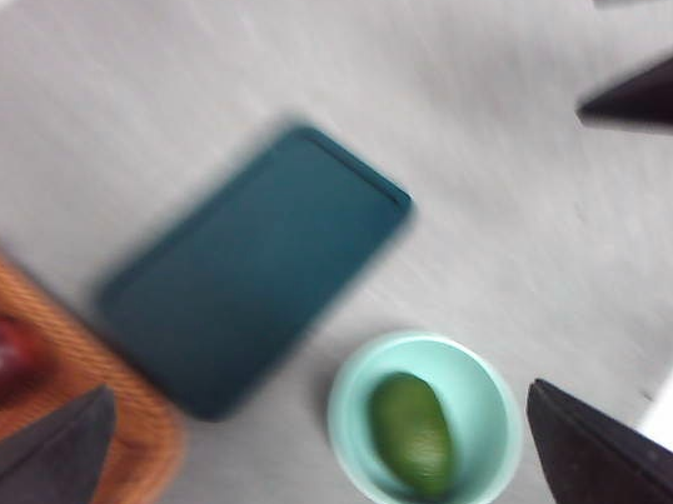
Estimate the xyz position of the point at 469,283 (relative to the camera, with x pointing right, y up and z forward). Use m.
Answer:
(0.114, -0.027, 0.489)

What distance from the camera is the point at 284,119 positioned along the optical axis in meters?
0.58

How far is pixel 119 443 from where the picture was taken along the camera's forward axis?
1.381 feet

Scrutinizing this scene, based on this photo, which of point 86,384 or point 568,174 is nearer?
point 86,384

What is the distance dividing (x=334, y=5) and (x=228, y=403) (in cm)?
46.0

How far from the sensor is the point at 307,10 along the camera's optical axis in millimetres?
651

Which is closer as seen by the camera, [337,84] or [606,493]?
[606,493]

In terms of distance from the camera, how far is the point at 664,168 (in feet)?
1.77

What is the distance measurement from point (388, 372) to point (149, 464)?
0.18m

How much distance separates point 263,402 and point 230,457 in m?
0.05

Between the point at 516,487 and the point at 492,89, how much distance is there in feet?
1.25

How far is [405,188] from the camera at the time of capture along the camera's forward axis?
1.756ft

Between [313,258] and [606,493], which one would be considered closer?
[606,493]

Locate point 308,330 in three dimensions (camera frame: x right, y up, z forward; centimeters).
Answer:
(-2.3, -6.5, 46.7)

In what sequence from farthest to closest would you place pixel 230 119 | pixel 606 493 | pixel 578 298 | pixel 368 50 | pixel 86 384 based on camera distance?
pixel 368 50
pixel 230 119
pixel 578 298
pixel 86 384
pixel 606 493

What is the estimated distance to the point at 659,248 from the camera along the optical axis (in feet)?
1.64

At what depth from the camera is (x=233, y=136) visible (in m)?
0.57

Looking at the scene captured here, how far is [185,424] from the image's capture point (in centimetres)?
43.4

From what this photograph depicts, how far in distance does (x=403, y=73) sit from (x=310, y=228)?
0.21 metres

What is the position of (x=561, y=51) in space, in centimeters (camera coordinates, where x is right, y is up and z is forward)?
(23.7, 21.1, 61.2)

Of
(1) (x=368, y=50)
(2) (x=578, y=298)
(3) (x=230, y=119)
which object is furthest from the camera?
(1) (x=368, y=50)

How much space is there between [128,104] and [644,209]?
0.51 metres

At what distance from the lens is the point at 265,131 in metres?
0.57
